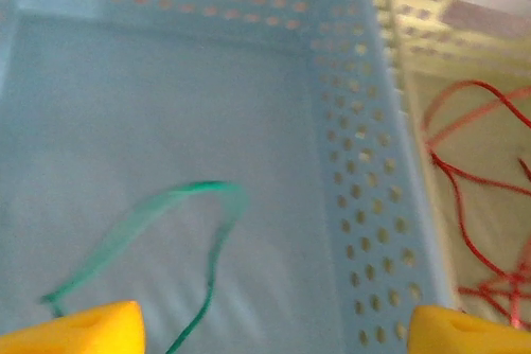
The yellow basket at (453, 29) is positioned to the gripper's right.
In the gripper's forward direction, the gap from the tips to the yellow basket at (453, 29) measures 26.5 cm.
